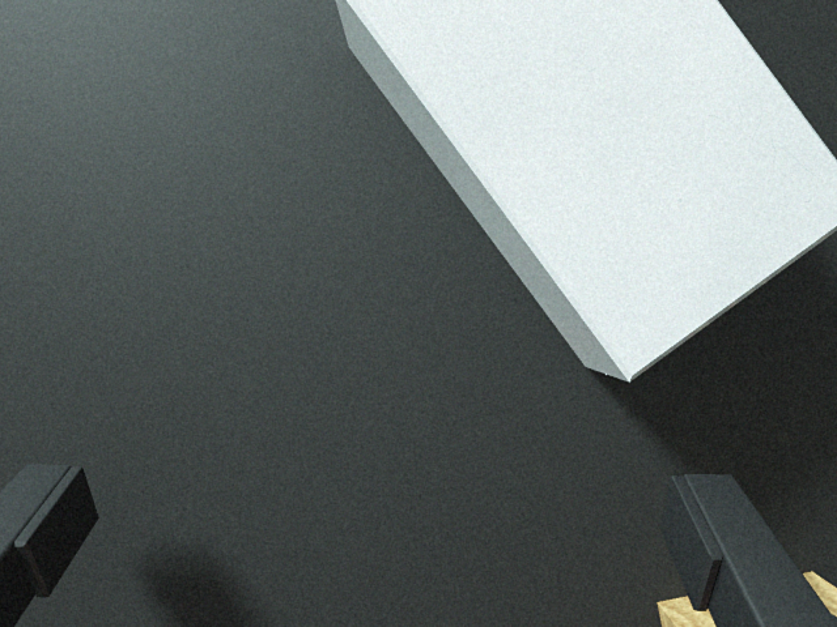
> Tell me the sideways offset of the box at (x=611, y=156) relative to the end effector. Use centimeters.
right: 3.6 centimeters
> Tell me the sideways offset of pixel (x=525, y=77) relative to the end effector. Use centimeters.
right: 2.3 centimeters
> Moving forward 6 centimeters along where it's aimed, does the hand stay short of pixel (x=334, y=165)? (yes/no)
no
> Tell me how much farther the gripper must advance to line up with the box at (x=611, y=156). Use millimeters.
13 millimeters
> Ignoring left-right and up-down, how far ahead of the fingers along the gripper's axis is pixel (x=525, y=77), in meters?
0.019 meters
